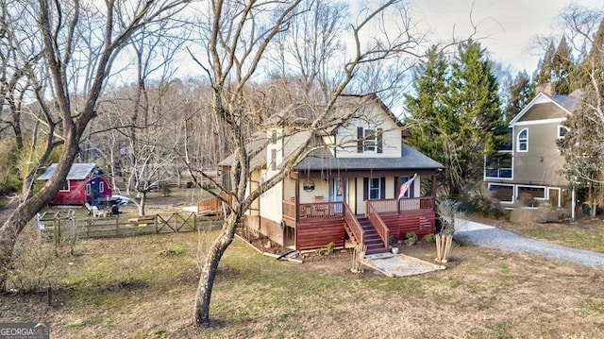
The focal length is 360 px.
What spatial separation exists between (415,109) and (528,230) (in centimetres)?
965

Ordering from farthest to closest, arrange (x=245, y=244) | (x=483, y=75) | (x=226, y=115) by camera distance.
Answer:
(x=483, y=75), (x=245, y=244), (x=226, y=115)

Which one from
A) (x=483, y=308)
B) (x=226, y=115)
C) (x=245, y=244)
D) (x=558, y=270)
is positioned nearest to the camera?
(x=226, y=115)

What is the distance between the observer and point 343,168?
14.8 m

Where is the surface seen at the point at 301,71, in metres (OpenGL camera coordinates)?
(-0.03, 7.11, -25.73)

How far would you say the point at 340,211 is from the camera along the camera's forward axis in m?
15.2

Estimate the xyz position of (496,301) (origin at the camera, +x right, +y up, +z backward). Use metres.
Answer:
(4.79, -3.25, -8.73)

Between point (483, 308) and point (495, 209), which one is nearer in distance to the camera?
point (483, 308)

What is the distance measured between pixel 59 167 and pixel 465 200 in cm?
2230

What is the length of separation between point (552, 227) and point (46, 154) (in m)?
22.4

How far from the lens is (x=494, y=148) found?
22938mm

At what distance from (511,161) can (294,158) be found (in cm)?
2189

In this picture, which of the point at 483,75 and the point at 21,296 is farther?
the point at 483,75

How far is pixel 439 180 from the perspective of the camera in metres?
23.8

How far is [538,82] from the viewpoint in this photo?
32844 millimetres

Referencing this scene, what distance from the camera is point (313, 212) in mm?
14617

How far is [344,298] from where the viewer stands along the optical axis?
9023 millimetres

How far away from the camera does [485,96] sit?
70.3 ft

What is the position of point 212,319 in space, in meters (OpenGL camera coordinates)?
(-1.91, -3.22, -7.62)

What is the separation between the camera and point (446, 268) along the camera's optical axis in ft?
38.4

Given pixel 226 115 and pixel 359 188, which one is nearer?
pixel 226 115

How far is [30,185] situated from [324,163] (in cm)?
993

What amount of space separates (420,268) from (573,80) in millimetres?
24795
